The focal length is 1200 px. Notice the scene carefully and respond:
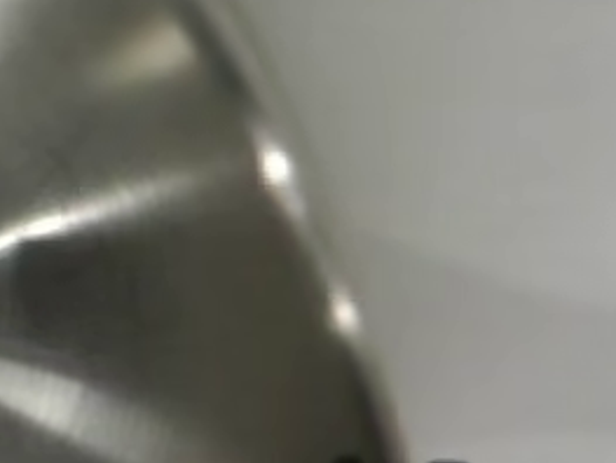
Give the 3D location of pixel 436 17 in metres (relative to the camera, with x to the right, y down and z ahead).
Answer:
(0.021, -0.035, 0.196)

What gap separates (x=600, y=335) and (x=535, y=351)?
12mm

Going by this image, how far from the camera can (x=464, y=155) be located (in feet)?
0.66

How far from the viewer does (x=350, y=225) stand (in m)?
0.21

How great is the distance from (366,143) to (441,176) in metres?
0.01

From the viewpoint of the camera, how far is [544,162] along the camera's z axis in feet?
0.65

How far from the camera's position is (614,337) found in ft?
0.66

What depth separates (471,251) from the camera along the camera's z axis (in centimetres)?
20.3

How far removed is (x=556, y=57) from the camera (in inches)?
7.57

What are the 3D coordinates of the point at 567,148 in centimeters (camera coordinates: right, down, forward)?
(4.3, -1.4, 19.5)

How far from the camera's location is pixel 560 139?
19.5cm

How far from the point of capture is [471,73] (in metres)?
0.20

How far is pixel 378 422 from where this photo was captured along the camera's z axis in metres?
0.21

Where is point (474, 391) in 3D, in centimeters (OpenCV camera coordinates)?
(2.9, 2.8, 20.9)

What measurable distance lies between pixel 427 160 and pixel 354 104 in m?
0.02
